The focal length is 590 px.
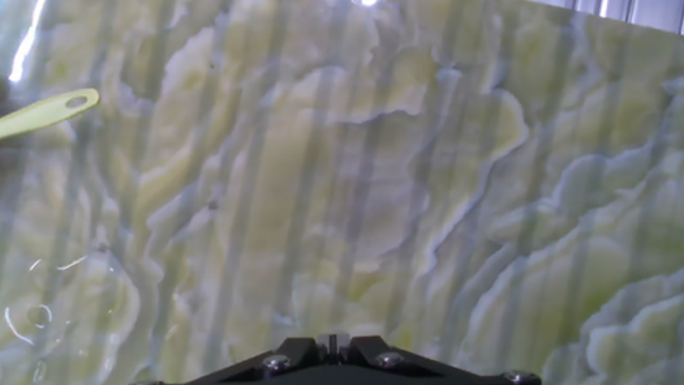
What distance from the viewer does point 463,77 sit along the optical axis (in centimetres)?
41.5

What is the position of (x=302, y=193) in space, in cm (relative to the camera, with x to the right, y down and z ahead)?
(-2.8, 0.1, 41.6)

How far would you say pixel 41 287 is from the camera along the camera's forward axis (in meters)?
0.42

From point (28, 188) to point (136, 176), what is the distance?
7.5 cm

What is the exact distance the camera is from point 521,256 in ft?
1.37

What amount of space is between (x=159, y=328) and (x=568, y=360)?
289 millimetres

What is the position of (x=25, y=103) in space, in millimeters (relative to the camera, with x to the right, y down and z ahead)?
(-221, -62, 414)

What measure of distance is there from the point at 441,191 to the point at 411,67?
9.0cm

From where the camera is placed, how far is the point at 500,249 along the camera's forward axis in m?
0.42

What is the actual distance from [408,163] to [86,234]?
231 mm

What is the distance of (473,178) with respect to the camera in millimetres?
416

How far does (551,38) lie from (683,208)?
0.497ft

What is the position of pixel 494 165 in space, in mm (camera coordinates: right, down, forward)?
(108, -19, 416)

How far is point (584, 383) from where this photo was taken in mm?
419

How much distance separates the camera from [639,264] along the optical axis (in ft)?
1.37

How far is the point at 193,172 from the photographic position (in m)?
0.42

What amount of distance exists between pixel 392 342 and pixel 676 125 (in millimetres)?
252

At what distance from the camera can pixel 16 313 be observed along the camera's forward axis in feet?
1.36
